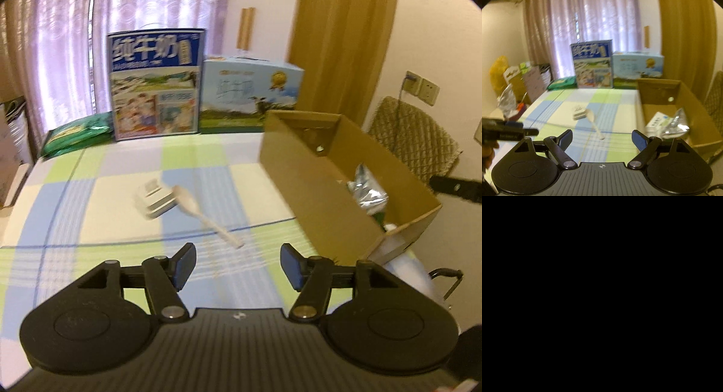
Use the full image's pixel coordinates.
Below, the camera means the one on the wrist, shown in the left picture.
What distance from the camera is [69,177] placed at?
394 millimetres

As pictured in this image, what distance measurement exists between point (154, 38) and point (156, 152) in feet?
0.884

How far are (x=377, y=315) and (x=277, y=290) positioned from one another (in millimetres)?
261

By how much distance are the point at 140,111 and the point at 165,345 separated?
21.66 inches

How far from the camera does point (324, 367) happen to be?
0.038 m

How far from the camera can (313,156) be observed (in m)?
0.320

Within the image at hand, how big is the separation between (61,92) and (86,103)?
8.56 inches

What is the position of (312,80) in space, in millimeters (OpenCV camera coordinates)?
(270, -409, 719)

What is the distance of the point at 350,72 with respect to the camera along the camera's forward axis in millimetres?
735

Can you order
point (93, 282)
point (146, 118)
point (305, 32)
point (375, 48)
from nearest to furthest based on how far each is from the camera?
point (93, 282), point (146, 118), point (305, 32), point (375, 48)

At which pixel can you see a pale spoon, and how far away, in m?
(197,213), 0.377 m

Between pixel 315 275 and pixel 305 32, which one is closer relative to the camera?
pixel 315 275

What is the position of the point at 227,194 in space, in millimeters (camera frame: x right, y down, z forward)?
(-22, 3, 429)

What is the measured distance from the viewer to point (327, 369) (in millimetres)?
37

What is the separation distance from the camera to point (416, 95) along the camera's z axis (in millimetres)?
630

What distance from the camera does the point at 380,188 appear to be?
35.8 cm

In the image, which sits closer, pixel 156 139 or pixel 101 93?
pixel 156 139

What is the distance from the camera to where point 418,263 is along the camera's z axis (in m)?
0.337

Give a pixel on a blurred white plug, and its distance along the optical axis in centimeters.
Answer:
(154, 201), 35.1 centimeters
